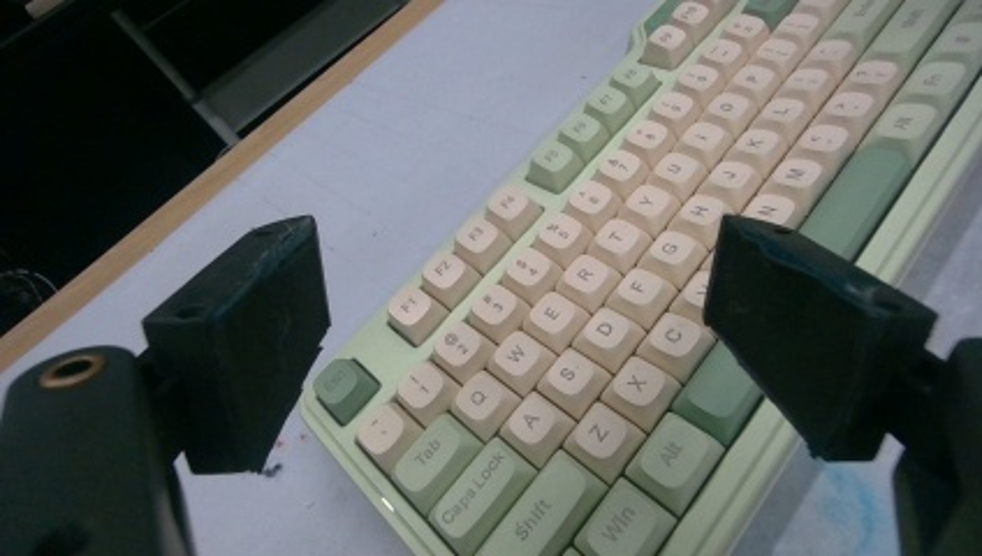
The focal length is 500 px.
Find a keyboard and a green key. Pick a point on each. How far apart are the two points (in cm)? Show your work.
Keyboard: at (536, 411), depth ~ 15.5 cm
Green key: at (445, 448), depth ~ 15.7 cm
Offset across the image ~ 3.0 cm
Depth offset = 15.7 - 15.5 = 0.2 cm
Total distance = sqrt(offset across the image**2 + depth offset**2) = sqrt(3.0**2 + 0.2**2) = 3.0 cm
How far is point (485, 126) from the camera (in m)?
0.309
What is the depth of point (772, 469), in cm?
13.5
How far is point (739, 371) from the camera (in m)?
0.143
